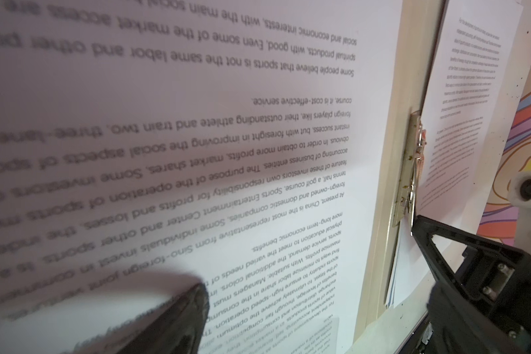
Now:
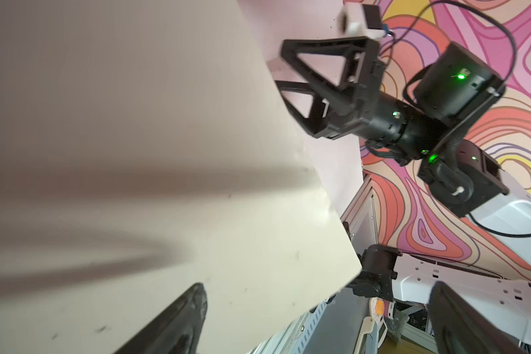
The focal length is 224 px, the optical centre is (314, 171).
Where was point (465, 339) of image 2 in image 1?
on the gripper
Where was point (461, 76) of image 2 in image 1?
moved
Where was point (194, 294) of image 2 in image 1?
on the gripper
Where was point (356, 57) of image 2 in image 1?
moved
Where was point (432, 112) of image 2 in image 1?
moved
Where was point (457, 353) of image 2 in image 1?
on the gripper
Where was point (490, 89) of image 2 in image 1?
moved
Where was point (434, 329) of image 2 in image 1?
on the gripper
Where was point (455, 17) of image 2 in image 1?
out of view
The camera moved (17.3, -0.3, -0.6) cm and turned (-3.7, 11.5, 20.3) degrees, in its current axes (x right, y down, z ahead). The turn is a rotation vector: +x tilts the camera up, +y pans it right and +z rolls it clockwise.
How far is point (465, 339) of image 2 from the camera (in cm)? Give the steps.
Same point in image 1: it moves with the camera, so can't triangulate
Estimated depth: about 6.8 cm
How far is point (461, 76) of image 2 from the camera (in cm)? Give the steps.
Same point in image 1: it moved, so can't triangulate
Estimated depth: about 22.0 cm
